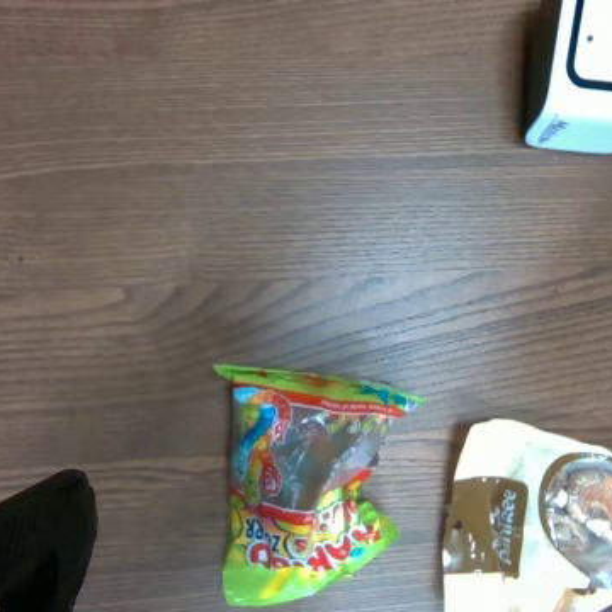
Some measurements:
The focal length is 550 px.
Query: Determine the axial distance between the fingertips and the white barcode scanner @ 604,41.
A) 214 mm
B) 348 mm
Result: B)
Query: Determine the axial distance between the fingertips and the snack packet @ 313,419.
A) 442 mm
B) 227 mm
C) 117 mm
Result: B)
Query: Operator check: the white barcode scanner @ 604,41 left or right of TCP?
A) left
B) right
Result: B)
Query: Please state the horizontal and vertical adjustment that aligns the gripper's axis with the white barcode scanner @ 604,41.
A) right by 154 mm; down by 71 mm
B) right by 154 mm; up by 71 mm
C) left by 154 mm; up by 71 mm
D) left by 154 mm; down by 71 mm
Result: B)
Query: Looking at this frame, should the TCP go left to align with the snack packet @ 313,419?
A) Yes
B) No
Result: A)
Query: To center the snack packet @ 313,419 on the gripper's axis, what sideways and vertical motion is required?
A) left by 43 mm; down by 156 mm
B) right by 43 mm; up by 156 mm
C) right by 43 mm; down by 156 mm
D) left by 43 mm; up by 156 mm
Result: A)
